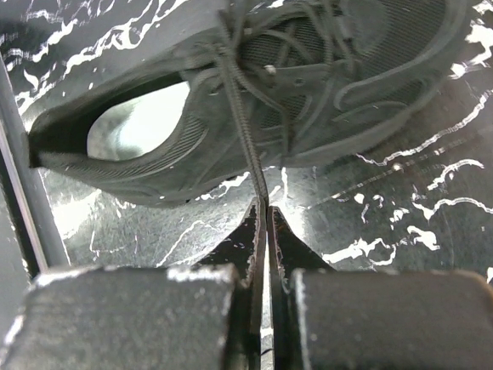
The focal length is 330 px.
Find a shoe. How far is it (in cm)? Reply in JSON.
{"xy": [317, 78], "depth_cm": 17.9}
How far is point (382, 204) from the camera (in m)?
0.247
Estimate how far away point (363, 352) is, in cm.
3.0
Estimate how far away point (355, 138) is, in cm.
22.3
